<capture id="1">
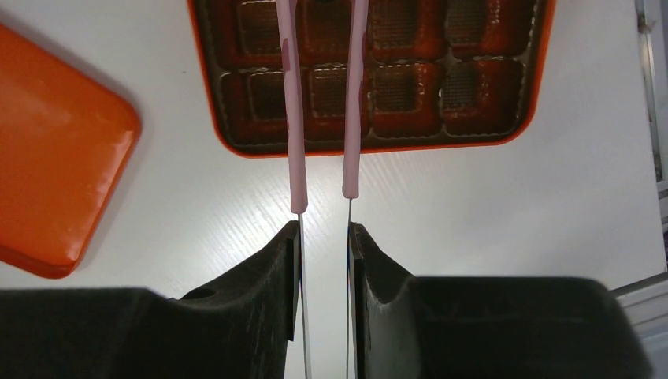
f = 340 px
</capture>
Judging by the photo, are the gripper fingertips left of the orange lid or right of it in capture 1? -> Right
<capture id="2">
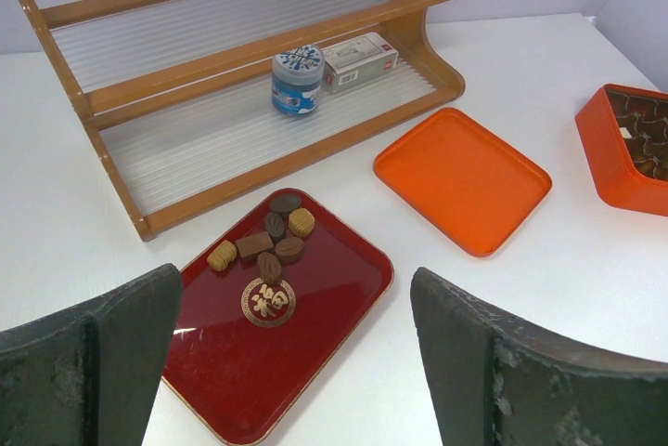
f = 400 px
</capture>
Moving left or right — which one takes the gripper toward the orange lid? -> Right
